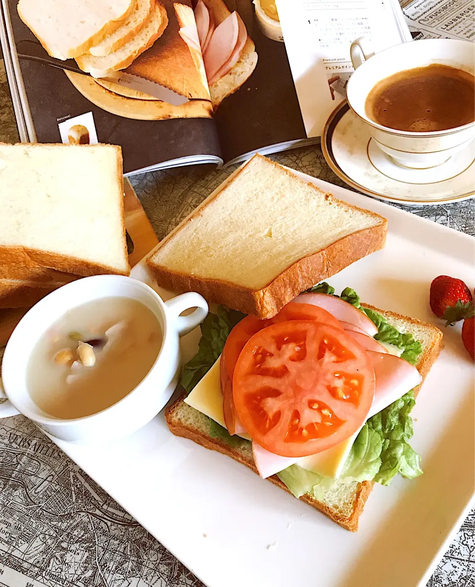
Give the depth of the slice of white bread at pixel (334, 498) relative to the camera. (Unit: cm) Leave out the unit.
35.2
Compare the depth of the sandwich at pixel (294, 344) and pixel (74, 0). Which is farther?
pixel (74, 0)
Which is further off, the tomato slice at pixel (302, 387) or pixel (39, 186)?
pixel (39, 186)
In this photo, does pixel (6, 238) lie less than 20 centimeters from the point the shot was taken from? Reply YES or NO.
NO
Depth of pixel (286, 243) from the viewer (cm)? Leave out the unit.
44.2
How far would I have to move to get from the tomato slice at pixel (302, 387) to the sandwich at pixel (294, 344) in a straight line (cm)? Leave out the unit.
2.6
